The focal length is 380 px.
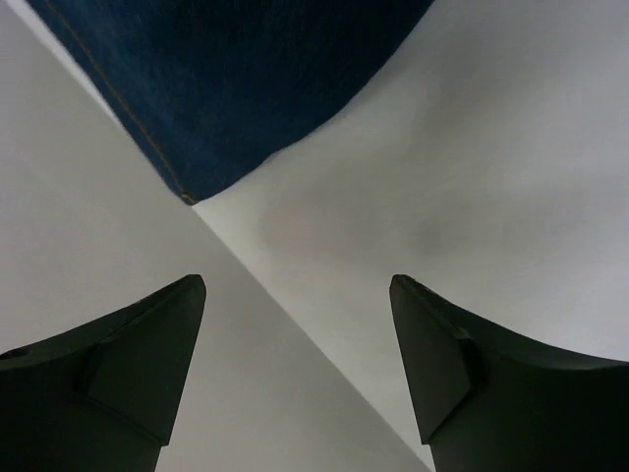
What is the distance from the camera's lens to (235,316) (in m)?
0.294

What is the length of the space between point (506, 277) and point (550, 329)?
29 millimetres

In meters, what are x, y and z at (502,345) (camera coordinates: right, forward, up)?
(0.040, 0.077, -0.021)

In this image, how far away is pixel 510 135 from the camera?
11.1 centimetres

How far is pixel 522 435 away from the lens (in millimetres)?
62

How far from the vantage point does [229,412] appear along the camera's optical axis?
0.272m

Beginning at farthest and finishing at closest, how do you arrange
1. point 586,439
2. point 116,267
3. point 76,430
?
1. point 116,267
2. point 76,430
3. point 586,439

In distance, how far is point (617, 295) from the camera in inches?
4.89

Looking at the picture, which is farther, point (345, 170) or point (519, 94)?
point (345, 170)

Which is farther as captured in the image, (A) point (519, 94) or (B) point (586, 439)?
(A) point (519, 94)

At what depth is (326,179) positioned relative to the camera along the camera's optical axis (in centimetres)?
16.0

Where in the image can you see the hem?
[93, 75]

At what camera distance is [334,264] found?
0.192 m

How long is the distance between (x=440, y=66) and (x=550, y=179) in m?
0.047

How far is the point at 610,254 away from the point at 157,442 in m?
0.146

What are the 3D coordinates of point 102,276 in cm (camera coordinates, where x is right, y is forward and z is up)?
(-13.4, 24.9, -2.3)

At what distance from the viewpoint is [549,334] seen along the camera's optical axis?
149mm

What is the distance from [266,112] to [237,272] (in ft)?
0.565
